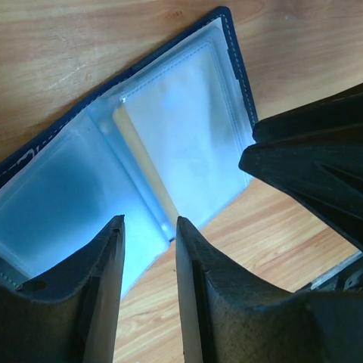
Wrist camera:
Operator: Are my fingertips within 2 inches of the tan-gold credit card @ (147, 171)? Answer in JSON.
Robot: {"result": true}
